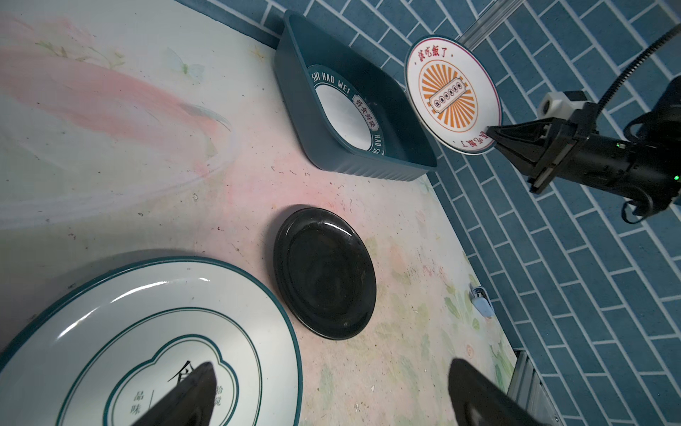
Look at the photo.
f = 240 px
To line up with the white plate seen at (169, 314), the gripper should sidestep left.
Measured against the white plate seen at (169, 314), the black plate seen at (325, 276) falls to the right in the image.
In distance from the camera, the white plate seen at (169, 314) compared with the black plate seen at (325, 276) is closer.
